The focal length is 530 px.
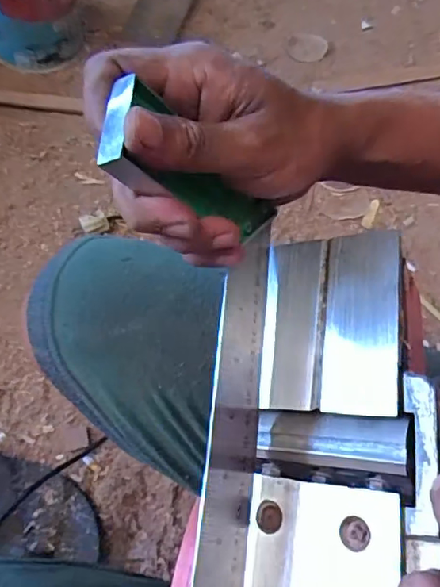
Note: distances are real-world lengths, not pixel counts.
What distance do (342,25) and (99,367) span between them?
1.15 meters

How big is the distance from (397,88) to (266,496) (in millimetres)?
1054

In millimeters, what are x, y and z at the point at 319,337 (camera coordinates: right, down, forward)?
(49, 21, 265)

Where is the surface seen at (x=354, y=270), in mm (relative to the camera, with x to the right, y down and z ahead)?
(67, -12, 266)

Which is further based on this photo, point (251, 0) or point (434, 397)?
point (251, 0)

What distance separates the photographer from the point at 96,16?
1162mm

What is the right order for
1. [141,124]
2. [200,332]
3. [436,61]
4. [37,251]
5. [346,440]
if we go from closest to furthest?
[141,124], [346,440], [200,332], [37,251], [436,61]

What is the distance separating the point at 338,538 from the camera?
0.23 meters

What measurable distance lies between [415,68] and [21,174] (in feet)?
2.74

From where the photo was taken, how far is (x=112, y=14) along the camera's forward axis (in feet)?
3.92

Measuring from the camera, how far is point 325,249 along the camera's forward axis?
0.28 metres

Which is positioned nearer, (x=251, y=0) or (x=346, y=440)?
(x=346, y=440)

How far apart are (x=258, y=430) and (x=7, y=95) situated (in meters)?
0.96

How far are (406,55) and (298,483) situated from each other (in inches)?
44.78

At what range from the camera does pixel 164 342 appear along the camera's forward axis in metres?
0.32

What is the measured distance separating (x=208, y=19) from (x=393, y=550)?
1205mm

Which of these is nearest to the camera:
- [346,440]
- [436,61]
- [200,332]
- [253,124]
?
[253,124]

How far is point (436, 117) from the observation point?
0.29m

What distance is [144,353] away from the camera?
31.9 cm

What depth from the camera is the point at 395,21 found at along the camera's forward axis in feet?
3.98

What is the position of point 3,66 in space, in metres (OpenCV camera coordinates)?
(-0.443, -0.464, 1.030)

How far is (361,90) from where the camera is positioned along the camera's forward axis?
3.442 feet

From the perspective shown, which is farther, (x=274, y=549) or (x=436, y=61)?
(x=436, y=61)
